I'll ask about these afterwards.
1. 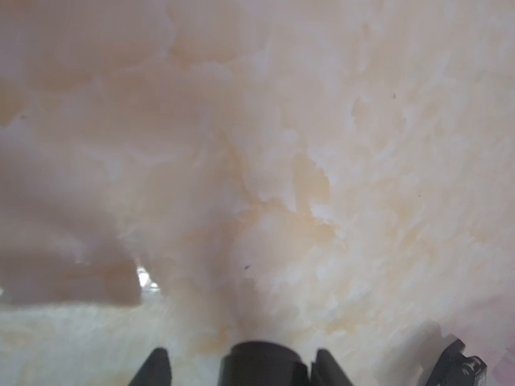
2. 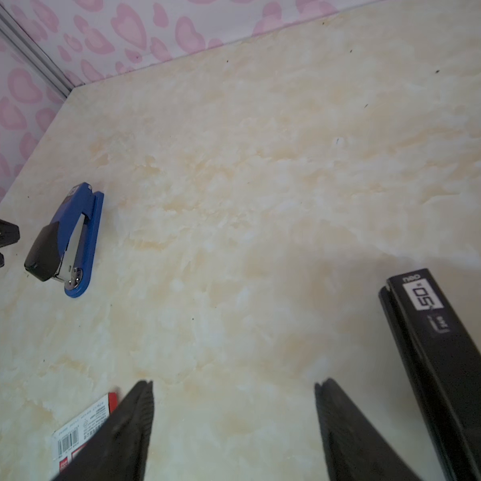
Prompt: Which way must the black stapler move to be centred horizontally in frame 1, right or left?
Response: left

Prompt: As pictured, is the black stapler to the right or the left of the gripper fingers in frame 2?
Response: right

